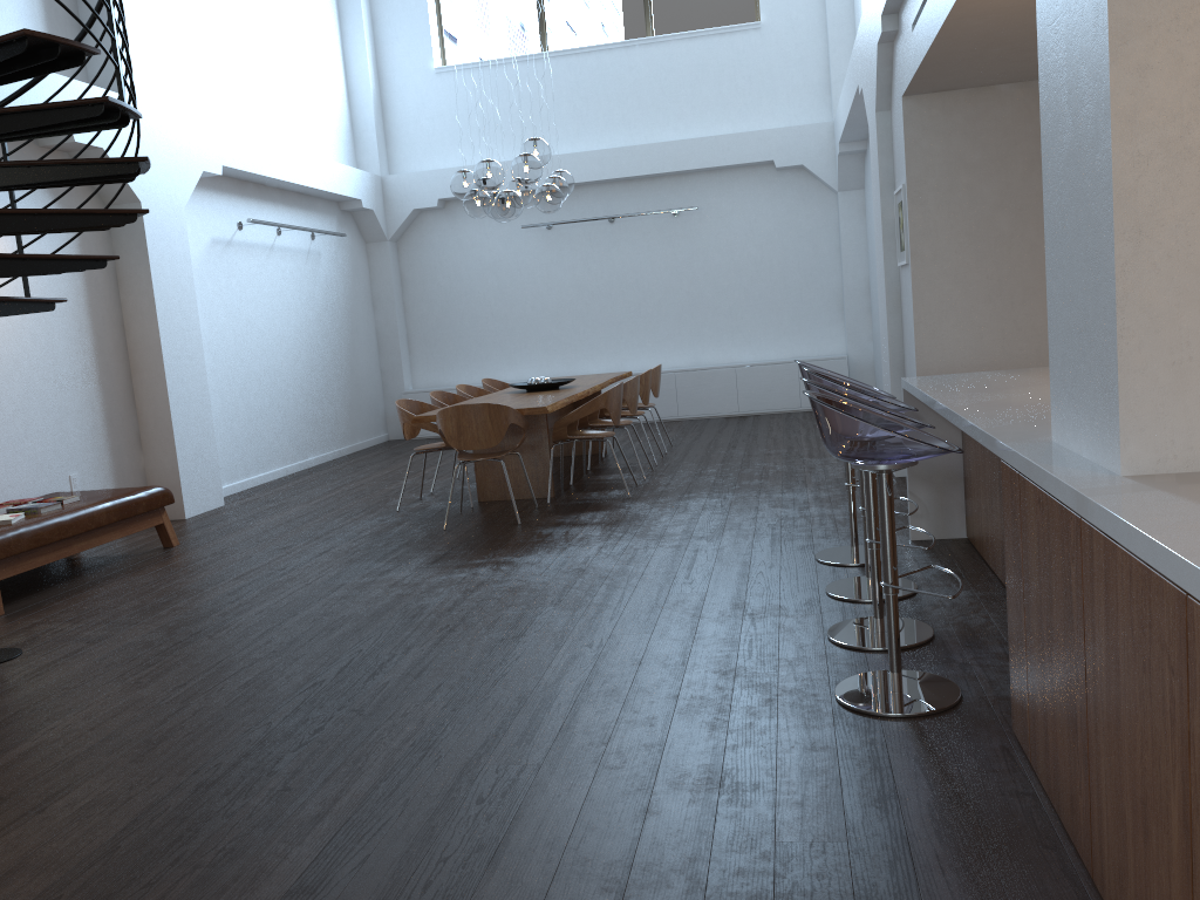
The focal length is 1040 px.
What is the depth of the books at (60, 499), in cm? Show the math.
Edge pixels: (39, 498), (81, 501)
True span ≈ 26.7 cm
Span in the image = √((81 - 39)² + (501 - 498)²) = 42 px
Depth = focal length × true span / span in the image = 1040 × 26.7 / 42 = 661.1 cm
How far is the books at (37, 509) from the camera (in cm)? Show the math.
Edge pixels: (6, 510), (62, 507)
True span ≈ 34.7 cm
Span in the image = √((62 - 6)² + (510 - 507)²) = 56 px
Depth = focal length × true span / span in the image = 1040 × 34.7 / 56 = 644.4 cm
